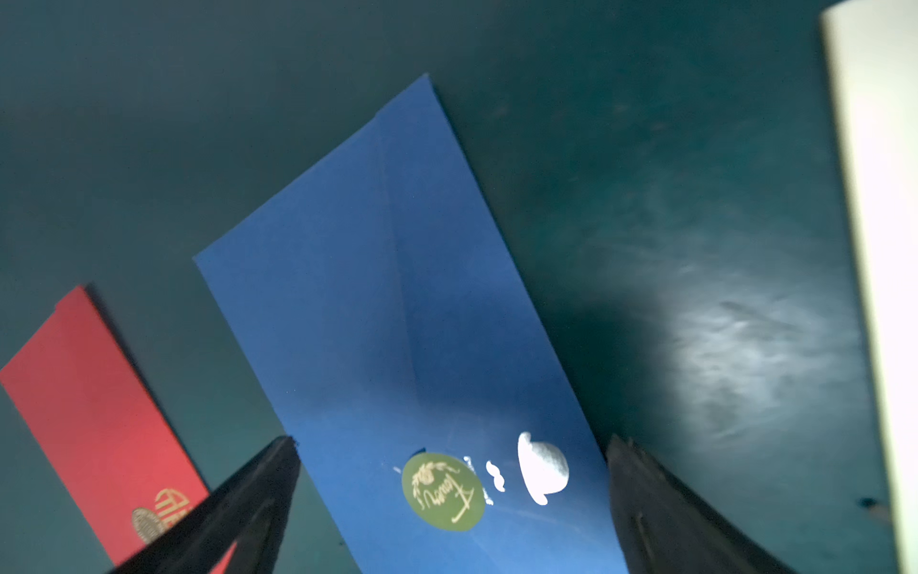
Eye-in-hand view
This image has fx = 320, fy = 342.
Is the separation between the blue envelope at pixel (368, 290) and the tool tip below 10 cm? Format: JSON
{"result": true}
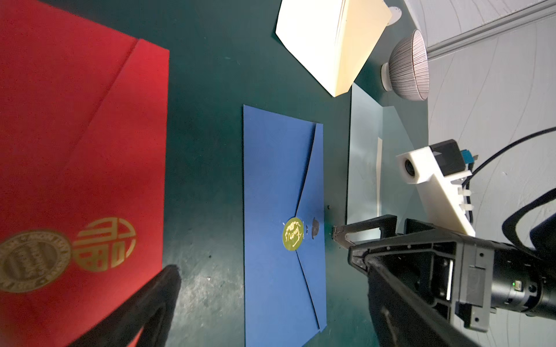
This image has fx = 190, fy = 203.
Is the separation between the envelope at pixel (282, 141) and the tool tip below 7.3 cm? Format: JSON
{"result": false}
